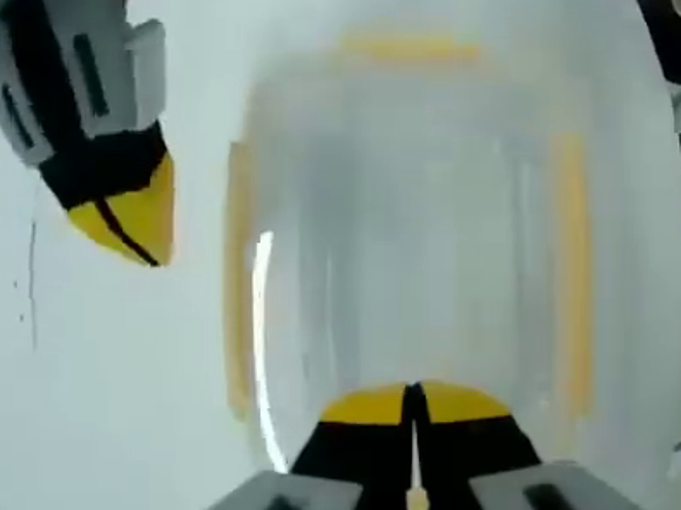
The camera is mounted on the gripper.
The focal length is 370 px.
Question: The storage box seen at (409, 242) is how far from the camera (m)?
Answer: 0.207 m

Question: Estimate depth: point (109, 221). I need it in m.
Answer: 0.120 m

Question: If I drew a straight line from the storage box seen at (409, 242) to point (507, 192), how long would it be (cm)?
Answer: 6.7 cm

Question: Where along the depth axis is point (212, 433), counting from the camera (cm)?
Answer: 22.5 cm

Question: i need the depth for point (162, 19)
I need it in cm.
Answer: 25.2 cm

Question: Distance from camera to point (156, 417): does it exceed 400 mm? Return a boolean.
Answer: false

